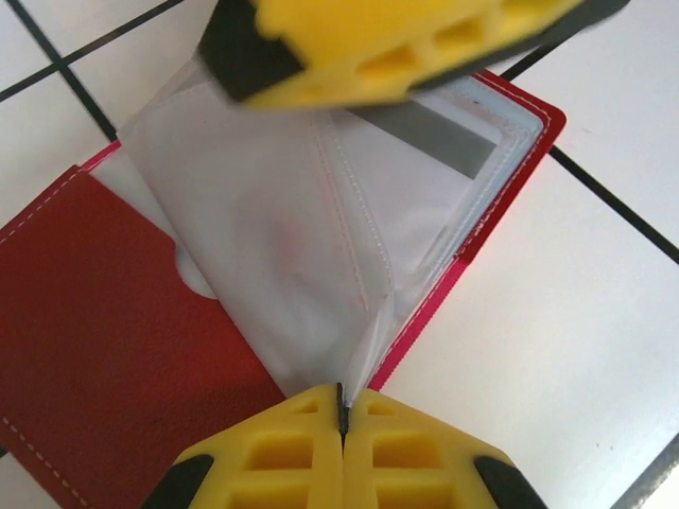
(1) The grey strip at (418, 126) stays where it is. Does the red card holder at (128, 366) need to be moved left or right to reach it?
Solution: right
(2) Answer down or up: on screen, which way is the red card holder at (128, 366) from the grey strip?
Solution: down
